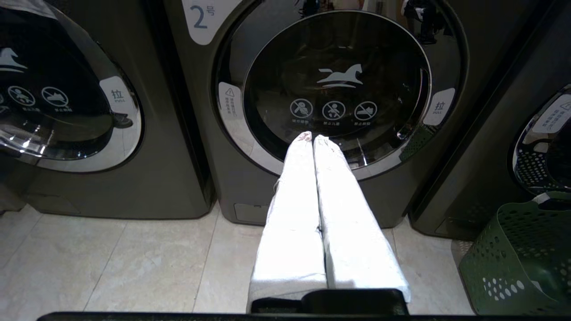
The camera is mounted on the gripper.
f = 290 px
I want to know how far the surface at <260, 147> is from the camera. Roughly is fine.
29 inches
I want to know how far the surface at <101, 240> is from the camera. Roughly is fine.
41 inches
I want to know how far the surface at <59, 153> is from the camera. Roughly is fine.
31 inches
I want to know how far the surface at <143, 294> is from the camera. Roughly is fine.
37 inches
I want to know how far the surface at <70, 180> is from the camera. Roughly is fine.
36 inches
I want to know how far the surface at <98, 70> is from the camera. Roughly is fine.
24 inches
